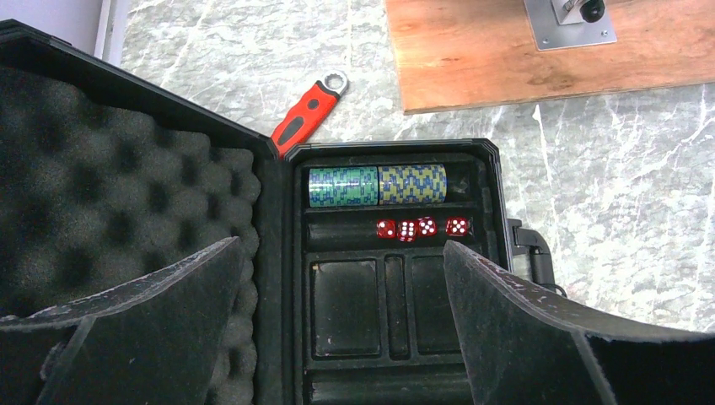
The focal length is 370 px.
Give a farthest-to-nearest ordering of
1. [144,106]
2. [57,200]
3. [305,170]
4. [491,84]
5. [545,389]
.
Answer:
[491,84] → [305,170] → [144,106] → [57,200] → [545,389]

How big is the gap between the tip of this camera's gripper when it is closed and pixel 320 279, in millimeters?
235

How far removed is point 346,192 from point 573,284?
26.3 centimetres

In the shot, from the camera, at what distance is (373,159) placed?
0.37 m

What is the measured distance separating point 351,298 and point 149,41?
395 millimetres

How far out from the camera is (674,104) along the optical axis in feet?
1.43

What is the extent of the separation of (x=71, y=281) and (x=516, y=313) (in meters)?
0.23

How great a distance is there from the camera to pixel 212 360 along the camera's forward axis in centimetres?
12.2

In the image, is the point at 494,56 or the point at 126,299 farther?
the point at 494,56

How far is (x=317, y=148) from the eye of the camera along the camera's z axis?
36.4 cm

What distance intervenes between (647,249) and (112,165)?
50.8cm

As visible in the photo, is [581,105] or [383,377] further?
[581,105]

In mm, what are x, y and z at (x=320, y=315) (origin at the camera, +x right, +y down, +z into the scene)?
(-36, 111, 367)

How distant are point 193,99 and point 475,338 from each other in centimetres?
42.6

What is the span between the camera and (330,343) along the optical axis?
0.36 meters

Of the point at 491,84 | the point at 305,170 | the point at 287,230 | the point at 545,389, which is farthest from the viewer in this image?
the point at 491,84

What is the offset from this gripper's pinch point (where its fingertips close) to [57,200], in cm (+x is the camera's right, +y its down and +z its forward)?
(-15.9, -2.0, 5.0)

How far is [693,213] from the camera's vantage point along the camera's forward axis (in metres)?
0.41

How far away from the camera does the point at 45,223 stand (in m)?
0.19

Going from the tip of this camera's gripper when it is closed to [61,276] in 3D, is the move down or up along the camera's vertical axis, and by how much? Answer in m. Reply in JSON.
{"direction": "down", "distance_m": 0.022}

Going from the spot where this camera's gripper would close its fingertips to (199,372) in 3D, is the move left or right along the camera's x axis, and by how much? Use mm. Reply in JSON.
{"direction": "left", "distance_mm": 42}

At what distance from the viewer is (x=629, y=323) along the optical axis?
0.07 metres

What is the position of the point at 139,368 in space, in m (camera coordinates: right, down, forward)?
(-0.048, 0.036, 0.080)

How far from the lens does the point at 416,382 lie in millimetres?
347

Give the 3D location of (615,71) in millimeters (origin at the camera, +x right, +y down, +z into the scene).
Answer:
(311, -160, 432)

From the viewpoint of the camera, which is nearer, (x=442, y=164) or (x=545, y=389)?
(x=545, y=389)

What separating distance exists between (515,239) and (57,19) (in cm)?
58.1
